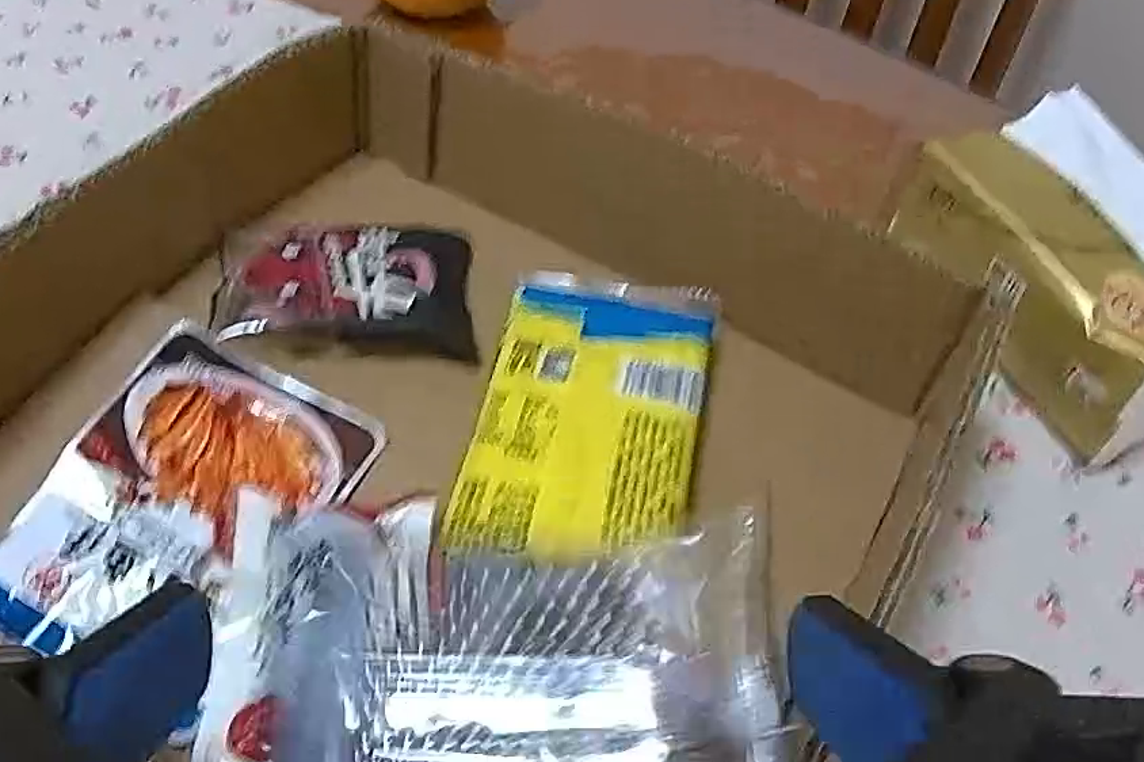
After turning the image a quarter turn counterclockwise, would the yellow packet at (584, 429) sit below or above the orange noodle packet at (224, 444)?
above
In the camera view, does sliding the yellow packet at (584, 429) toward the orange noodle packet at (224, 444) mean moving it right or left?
left
